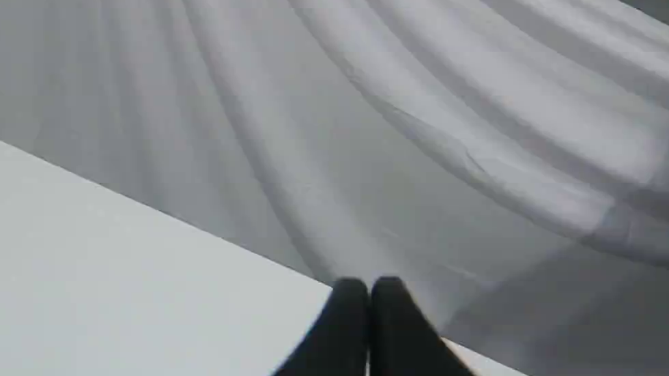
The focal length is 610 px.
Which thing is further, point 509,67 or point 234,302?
point 509,67

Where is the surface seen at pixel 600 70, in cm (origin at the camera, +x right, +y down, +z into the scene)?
(46.8, -20.7, 106.4)

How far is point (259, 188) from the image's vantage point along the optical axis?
3.935 feet

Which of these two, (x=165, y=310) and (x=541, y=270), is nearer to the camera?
(x=165, y=310)

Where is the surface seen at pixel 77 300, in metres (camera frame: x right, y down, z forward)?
(-0.210, 0.092, 0.522)

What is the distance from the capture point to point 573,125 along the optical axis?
1.09 meters

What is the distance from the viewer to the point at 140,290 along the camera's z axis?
571 millimetres

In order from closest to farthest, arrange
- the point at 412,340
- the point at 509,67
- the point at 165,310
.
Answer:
the point at 412,340 → the point at 165,310 → the point at 509,67

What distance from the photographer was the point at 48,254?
0.57m

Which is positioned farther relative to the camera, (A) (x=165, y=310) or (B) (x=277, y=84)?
(B) (x=277, y=84)

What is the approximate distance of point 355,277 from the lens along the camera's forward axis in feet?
4.04

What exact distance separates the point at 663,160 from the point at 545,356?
1.456 ft

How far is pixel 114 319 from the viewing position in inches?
20.40

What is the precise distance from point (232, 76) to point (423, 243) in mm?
482

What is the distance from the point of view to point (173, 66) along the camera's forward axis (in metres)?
1.16

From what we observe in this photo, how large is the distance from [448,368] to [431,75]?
1.06 m

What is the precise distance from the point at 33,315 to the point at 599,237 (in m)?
0.97

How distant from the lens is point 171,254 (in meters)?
0.65

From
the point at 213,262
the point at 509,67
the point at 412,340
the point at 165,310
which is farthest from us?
the point at 509,67

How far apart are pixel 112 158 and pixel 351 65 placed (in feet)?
1.65

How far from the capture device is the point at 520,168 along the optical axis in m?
1.12

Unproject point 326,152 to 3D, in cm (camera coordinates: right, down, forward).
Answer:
(-1.5, -6.8, 117.0)

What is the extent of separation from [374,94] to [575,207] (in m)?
0.43
